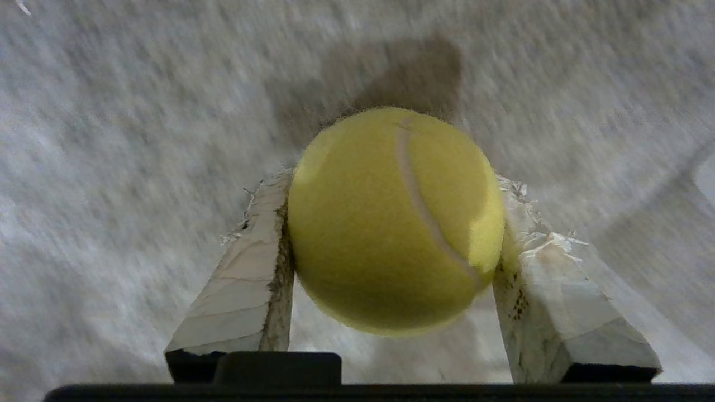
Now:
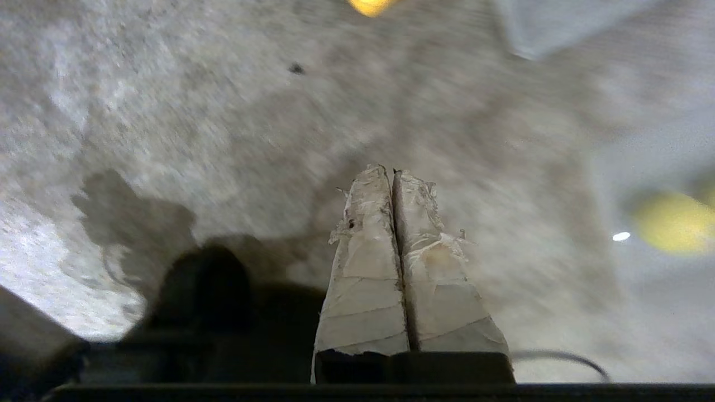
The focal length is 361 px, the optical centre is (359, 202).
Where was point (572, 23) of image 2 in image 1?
out of view
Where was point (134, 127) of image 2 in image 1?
out of view
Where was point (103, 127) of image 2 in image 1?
out of view
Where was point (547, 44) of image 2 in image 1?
out of view
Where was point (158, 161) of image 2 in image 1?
out of view
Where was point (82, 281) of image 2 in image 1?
out of view
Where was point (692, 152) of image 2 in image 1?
out of view
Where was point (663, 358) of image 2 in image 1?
out of view
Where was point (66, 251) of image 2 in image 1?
out of view
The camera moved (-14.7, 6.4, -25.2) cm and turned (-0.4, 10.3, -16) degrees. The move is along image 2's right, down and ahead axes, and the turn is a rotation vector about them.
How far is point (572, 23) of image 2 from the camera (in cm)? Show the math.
Match in image 1: out of view, so can't triangulate
Estimated depth ≈ 32.5 cm
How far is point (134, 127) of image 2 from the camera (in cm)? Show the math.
Match in image 1: out of view, so can't triangulate
Estimated depth ≈ 44.3 cm
